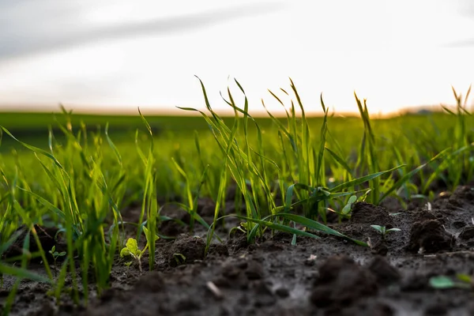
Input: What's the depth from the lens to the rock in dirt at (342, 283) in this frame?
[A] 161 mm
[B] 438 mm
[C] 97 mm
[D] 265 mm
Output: B
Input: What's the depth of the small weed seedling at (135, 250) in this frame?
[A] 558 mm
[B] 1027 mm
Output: A
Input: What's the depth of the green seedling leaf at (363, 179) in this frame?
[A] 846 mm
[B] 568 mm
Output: B
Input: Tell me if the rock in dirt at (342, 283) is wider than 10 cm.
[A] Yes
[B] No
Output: B
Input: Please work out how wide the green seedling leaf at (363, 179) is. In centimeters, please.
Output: 0.5 cm.
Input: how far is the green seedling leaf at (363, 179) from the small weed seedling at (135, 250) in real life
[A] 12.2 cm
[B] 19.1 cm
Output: B
